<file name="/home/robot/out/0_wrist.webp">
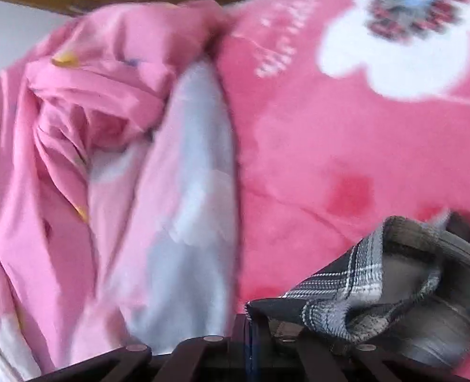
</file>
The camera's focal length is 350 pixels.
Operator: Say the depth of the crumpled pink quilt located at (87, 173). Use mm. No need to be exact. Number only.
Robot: 628
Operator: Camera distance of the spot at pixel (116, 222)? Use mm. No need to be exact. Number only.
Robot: 593
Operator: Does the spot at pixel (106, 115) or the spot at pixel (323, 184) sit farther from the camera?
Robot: spot at pixel (106, 115)
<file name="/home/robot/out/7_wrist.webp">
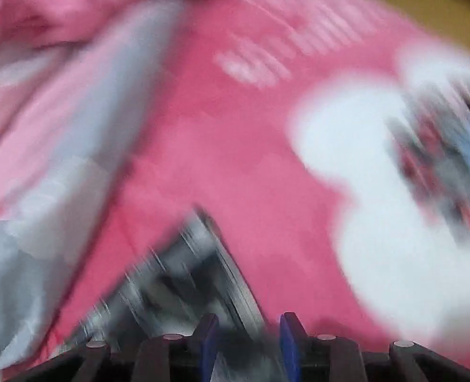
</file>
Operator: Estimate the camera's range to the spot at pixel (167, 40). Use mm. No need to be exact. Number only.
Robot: 406
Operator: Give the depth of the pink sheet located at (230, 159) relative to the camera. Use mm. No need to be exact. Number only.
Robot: 286
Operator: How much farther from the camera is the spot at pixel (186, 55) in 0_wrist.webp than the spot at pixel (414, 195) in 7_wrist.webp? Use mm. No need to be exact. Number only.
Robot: 426
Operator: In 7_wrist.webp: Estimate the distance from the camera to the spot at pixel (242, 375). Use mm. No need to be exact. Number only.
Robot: 190
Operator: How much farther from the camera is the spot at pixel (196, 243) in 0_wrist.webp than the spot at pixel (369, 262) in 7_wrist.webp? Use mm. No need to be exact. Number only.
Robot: 234
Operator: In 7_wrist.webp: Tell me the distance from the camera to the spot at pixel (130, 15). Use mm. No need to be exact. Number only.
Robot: 428
